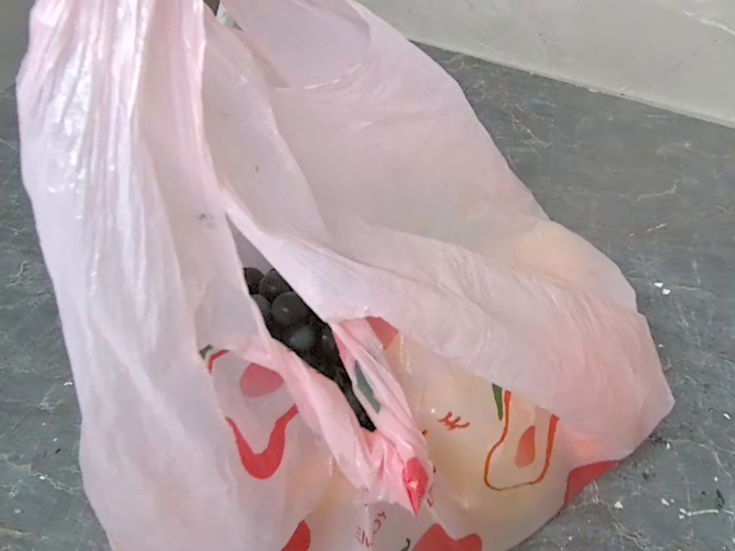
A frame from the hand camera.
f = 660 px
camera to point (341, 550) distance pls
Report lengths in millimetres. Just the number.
279
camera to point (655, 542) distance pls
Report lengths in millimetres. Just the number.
350
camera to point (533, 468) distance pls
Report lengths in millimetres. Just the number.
319
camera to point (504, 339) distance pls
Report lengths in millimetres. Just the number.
266
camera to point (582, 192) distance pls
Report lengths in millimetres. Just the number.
524
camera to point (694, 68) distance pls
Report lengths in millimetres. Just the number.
575
